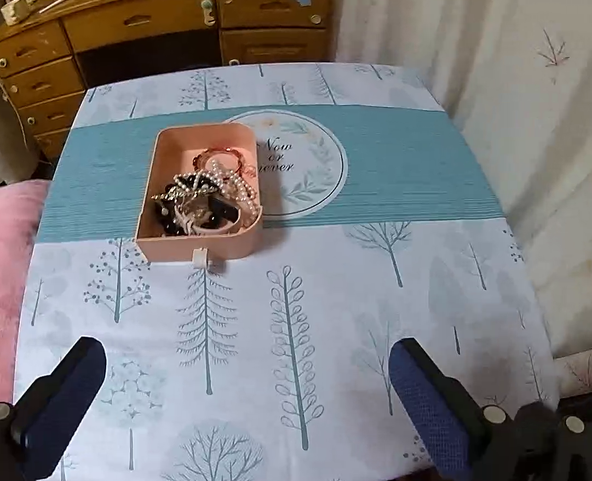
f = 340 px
Question: When you look at this picture and think about how far things are from the camera, which would you say is nearer, the surface at (119, 6) or the pink box at (199, 244)?
a: the pink box at (199, 244)
b: the surface at (119, 6)
Answer: a: the pink box at (199, 244)

Question: Guess how far the table at (437, 301) is from the lens.
a: 72.9 cm
b: 36.2 cm
c: 147.0 cm
d: 296.2 cm
Answer: b: 36.2 cm

Question: The table at (437, 301) to the surface at (420, 125), how far?
a: 30.5 cm
b: 117.5 cm
c: 59.9 cm
Answer: a: 30.5 cm

Question: What's nearer the camera in this picture, the surface at (420, 125) or the surface at (497, 99)?
a: the surface at (497, 99)
b: the surface at (420, 125)
Answer: a: the surface at (497, 99)

Question: the camera and the surface at (409, 213) more than 20 cm apart?
a: Yes
b: No
Answer: a: Yes

Question: Please tell me the depth of the surface at (403, 139) as seen from the camera.
a: 97.0 cm
b: 49.3 cm
c: 191.0 cm
Answer: b: 49.3 cm

Question: From where this photo was taken, how far away is the surface at (488, 291)?
a: 60.8 cm
b: 99.1 cm
c: 37.4 cm
d: 22.9 cm
Answer: c: 37.4 cm

Question: Looking at this photo, what's the depth of the surface at (88, 63)?
a: 144.1 cm
b: 30.3 cm
c: 85.7 cm
d: 51.0 cm
Answer: c: 85.7 cm

